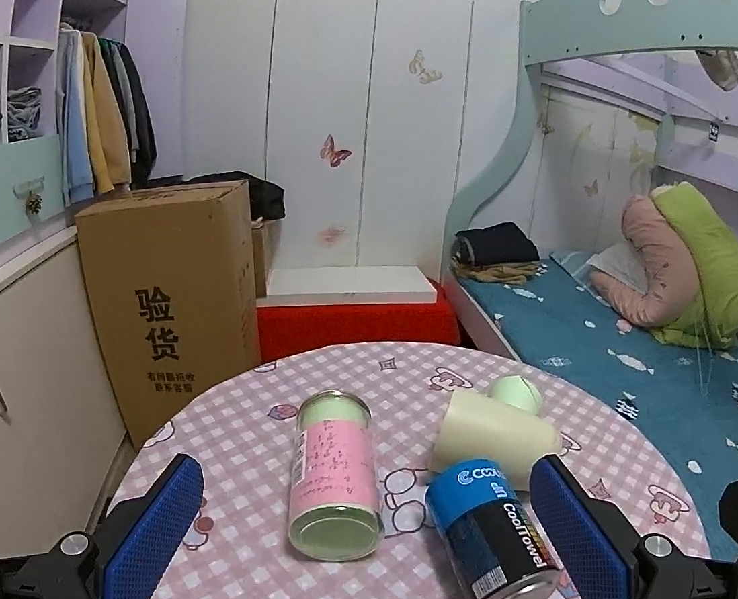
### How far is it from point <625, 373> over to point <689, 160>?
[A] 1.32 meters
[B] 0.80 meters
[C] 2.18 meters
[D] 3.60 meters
[A]

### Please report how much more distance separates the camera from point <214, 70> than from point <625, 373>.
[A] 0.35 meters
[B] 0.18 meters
[A]

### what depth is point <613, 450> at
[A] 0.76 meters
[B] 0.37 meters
[B]

